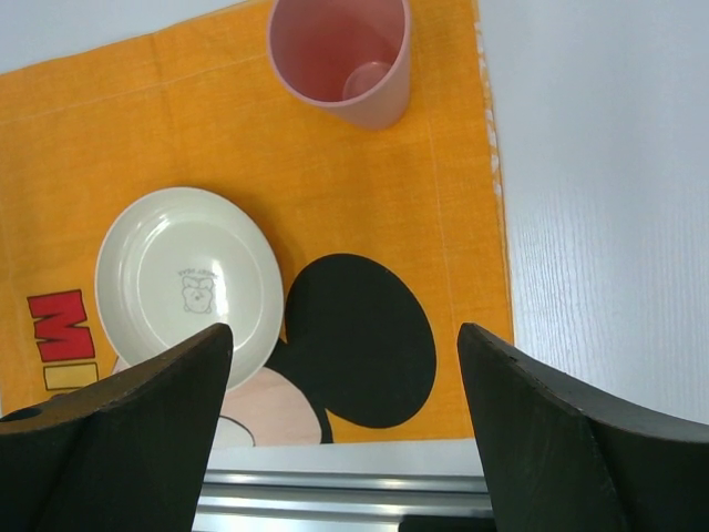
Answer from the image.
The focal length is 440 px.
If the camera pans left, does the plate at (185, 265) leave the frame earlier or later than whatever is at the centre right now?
later
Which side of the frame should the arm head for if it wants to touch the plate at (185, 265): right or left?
left
